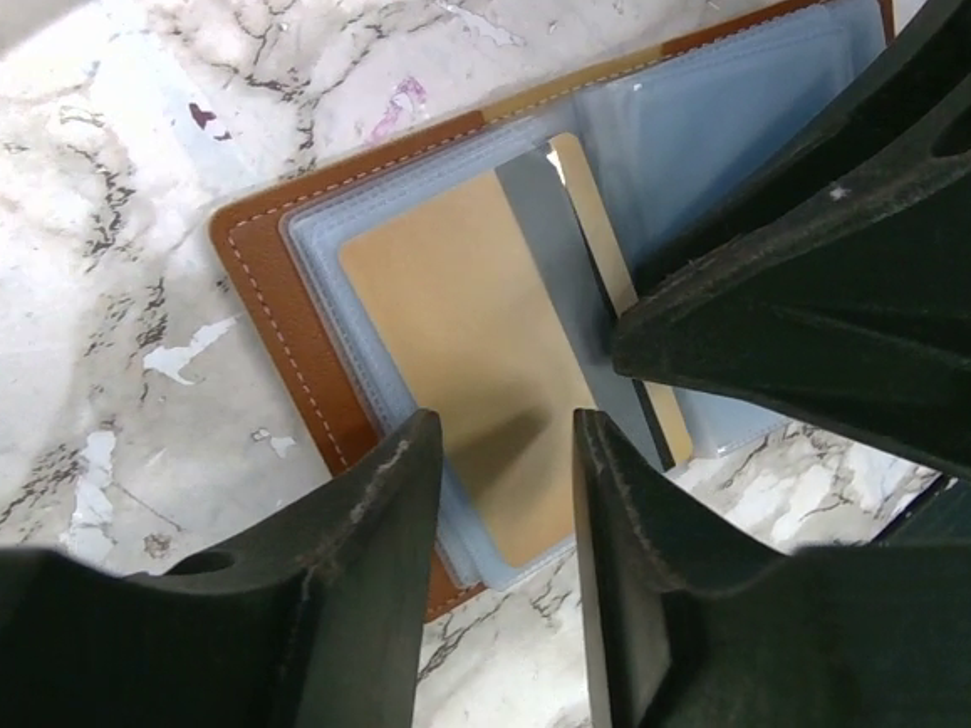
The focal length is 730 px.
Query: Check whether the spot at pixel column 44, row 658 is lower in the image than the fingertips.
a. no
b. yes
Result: b
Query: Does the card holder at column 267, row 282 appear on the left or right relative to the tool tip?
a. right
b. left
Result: b
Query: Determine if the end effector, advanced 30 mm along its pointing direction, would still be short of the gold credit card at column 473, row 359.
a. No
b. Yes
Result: a
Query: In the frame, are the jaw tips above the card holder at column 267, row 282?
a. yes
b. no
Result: b
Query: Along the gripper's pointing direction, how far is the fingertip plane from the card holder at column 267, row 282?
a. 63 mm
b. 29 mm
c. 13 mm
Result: c
